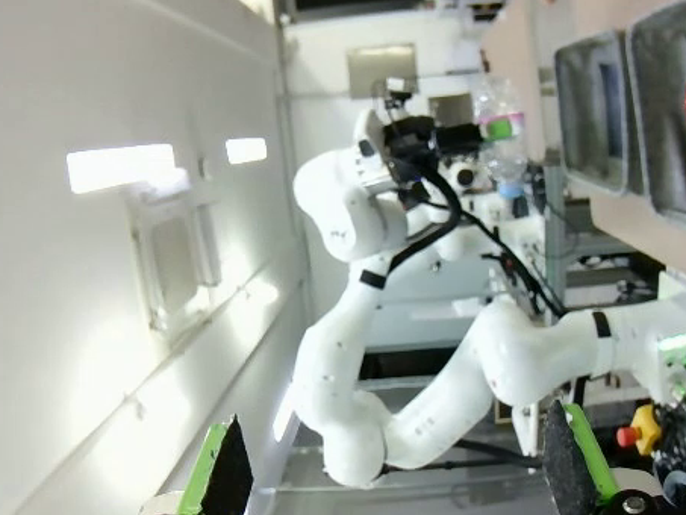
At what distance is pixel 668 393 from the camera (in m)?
0.835

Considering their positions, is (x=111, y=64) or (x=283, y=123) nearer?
(x=111, y=64)

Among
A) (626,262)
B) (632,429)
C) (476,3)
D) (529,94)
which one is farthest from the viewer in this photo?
(476,3)

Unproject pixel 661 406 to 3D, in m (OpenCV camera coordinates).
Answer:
(0.624, 0.289, 0.938)

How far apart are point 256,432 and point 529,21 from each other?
3.469 m

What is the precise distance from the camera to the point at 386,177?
0.797 metres

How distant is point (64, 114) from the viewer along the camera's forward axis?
2206mm

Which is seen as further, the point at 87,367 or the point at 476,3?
the point at 476,3

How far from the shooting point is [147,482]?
2.489m

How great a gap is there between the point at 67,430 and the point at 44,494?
0.296 meters

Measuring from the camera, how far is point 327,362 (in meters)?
0.906

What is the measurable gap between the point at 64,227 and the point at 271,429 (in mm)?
2830

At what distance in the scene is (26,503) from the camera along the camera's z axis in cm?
165.0

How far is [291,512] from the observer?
12.593 feet

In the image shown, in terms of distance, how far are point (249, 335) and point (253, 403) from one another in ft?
1.731

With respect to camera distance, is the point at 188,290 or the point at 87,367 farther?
the point at 188,290

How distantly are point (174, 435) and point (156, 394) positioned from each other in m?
0.290

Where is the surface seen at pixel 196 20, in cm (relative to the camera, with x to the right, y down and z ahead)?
(-109.3, -175.5, 376.3)

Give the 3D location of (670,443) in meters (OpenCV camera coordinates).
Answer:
(0.631, 0.354, 0.900)

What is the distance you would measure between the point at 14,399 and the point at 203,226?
198.9 cm

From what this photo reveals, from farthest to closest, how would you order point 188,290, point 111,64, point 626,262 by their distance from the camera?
point 188,290 → point 111,64 → point 626,262

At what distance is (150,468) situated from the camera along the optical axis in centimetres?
253.8

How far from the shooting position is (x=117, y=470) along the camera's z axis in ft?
7.446
